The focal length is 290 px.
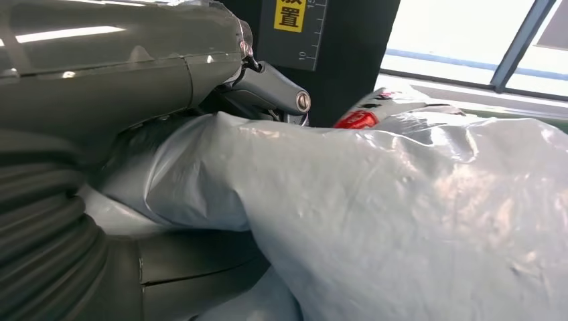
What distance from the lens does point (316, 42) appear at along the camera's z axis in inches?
8.13

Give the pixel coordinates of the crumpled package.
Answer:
[415, 214]

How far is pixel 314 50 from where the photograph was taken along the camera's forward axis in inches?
8.27

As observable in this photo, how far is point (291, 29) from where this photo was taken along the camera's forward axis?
0.666 feet
